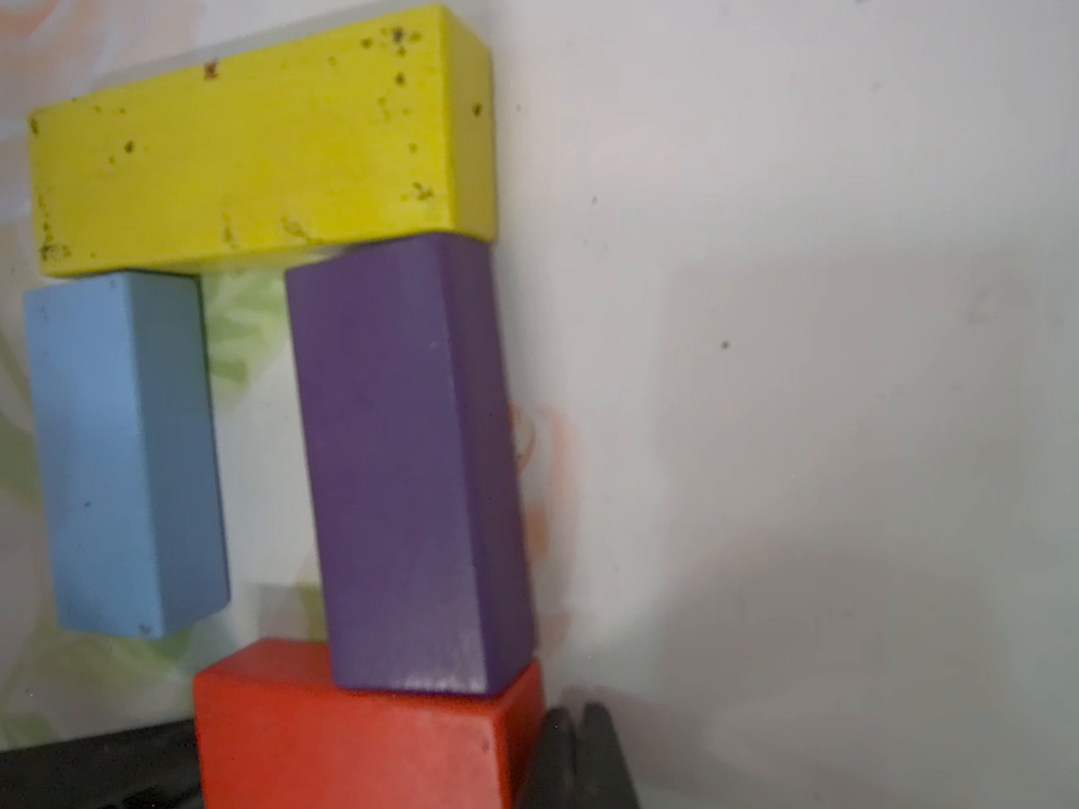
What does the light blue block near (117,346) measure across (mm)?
About 33 mm.

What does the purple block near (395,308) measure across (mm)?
About 31 mm.

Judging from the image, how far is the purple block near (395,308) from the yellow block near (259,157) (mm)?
About 33 mm.

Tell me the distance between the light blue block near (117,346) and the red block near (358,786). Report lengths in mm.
About 81 mm.

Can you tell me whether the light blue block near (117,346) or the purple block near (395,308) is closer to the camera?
The purple block.

